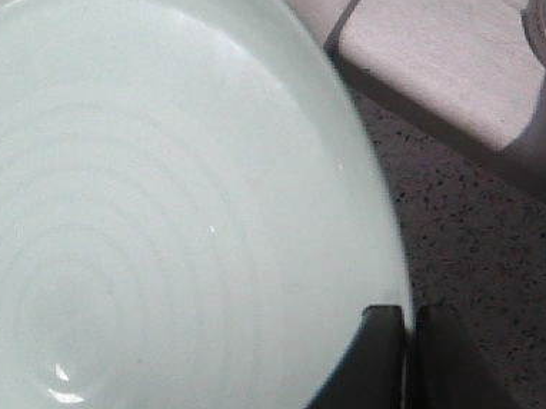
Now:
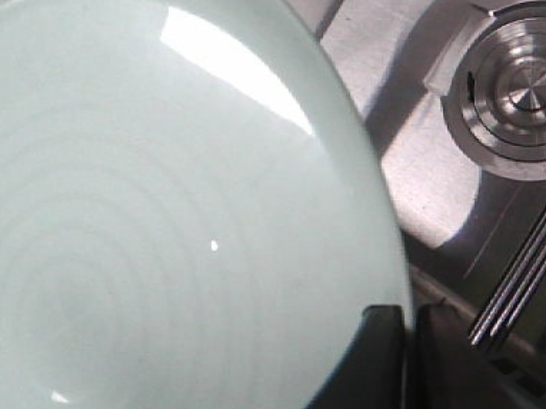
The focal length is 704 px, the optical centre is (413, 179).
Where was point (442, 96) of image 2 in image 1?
[522, 11]
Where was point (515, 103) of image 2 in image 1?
out of view
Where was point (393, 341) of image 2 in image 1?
on the gripper
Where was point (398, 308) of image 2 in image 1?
on the gripper
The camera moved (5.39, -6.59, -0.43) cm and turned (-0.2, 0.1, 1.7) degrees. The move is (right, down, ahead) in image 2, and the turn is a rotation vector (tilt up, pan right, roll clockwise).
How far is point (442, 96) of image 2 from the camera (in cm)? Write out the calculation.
In image 1: (522, 11)
Lens distortion: small
Corrected for the turn = (522, 11) rotated by (0.2, -0.1, -1.7) degrees = (516, 5)
Parallax in y = 5 − 96 = -91 px
Pixels from centre = 5 − 179 = -174 px
Depth = (focal length × move down − pixels from centre × move ahead) ÷ parallax = (704 × (-6.59) − (-174) × (-0.43)) ÷ (-91) = (-4639.36 − 74.82) ÷ (-91) = -4714.18 ÷ (-91) = 51.8 cm
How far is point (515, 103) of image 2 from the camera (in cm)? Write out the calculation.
In image 1: out of view, so can't triangulate
Depth by eye ≈ 50.7 cm
